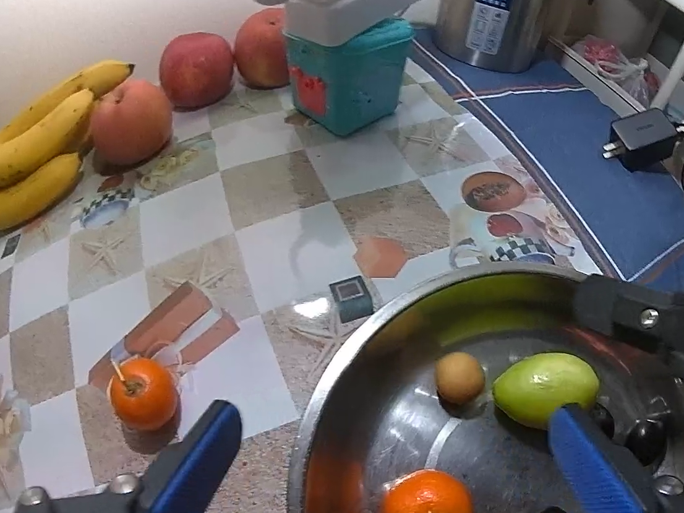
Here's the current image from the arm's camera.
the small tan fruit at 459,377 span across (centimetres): 2.6
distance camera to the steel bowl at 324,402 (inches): 6.1
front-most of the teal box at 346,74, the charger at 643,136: teal box
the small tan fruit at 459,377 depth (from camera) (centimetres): 18.1
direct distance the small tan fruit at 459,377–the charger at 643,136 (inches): 12.0
